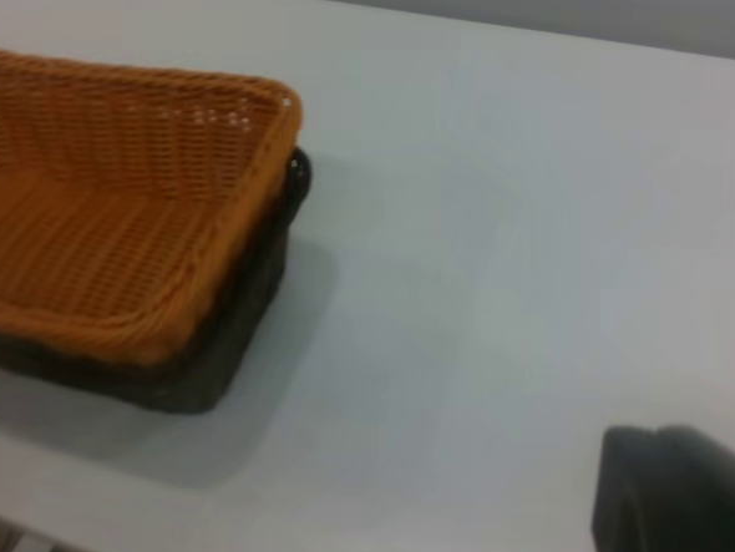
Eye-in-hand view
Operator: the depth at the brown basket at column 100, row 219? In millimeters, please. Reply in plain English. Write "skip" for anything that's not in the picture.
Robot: Maybe 515 millimetres.
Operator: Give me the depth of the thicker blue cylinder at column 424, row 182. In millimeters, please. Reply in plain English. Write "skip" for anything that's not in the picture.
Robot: skip
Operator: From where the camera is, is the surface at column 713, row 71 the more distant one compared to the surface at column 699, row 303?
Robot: yes
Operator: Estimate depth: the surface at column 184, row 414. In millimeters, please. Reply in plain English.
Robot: 431 millimetres, roughly.
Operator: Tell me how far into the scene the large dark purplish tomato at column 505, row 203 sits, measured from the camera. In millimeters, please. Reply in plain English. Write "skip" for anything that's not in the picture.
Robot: skip
